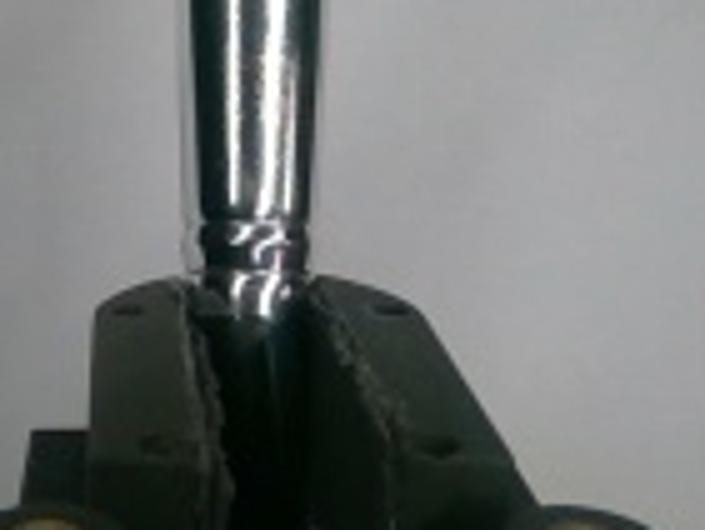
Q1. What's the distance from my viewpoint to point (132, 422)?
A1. approx. 3.1 inches

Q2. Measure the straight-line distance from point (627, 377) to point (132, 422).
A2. approx. 5.2 inches

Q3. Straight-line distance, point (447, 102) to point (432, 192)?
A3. approx. 0.7 inches

